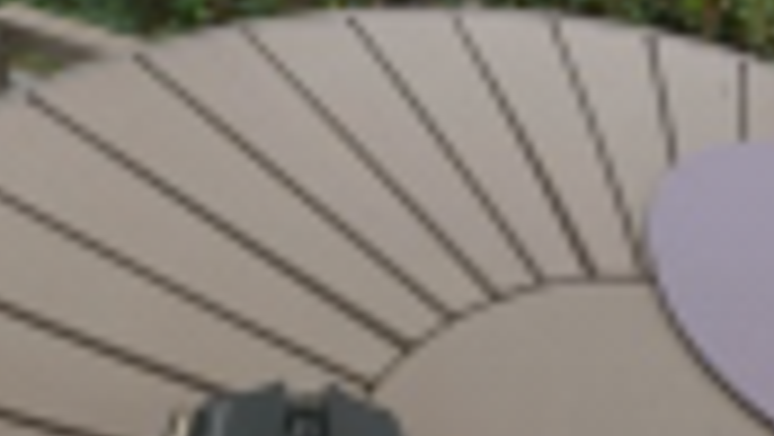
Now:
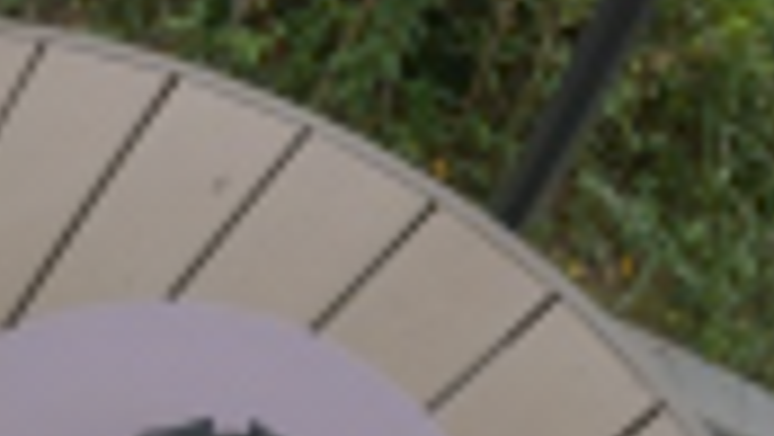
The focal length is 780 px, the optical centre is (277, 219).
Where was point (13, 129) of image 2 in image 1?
[582, 67]
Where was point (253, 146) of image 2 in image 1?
[722, 72]
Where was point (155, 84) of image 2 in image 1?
[642, 42]
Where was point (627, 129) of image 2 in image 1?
out of view
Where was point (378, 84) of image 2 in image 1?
hidden
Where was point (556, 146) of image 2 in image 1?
out of view
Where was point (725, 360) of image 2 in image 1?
out of view
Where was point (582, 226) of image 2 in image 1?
out of view
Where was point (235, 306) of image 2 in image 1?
out of view
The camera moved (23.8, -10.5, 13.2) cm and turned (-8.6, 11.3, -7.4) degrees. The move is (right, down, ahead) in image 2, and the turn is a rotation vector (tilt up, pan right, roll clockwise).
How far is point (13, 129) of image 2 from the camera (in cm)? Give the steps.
Same point in image 1: (582, 67)
Lens distortion: too large to triangulate
Depth ≈ 34.2 cm
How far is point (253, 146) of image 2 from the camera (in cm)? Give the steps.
Same point in image 1: (722, 72)
Lens distortion: too large to triangulate
Depth ≈ 37.0 cm
